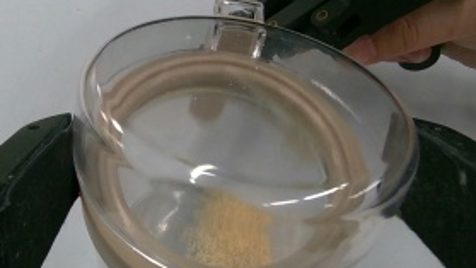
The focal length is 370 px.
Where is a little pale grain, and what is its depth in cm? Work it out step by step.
Pixel: (229, 233)
Endpoints: (199, 222), (269, 246)
Size in pixels = sqrt((269 - 199)^2 + (246 - 222)^2) = 74 px
Real size ≈ 1.5 cm
Depth = focal length * real size / size in pixels = 370 * 1.5 / 74 = 7.5 cm
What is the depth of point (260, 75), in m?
0.102
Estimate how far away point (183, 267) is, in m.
0.073
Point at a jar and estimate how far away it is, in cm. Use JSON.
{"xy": [241, 154], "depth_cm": 9.1}
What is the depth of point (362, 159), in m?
0.089
